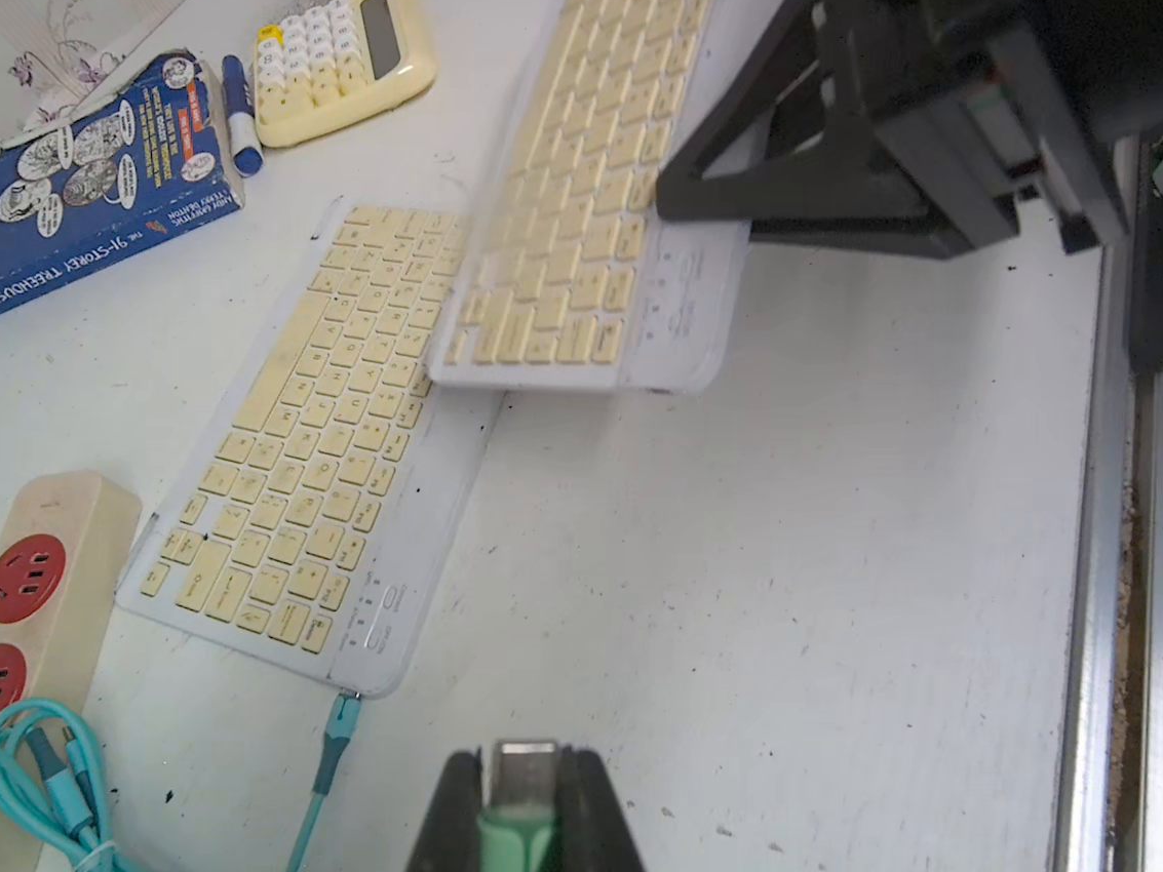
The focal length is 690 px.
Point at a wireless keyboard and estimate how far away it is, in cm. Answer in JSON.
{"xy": [289, 555], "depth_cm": 31.0}
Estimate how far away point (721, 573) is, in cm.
26.6
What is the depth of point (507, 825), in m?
0.079
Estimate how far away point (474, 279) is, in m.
0.286
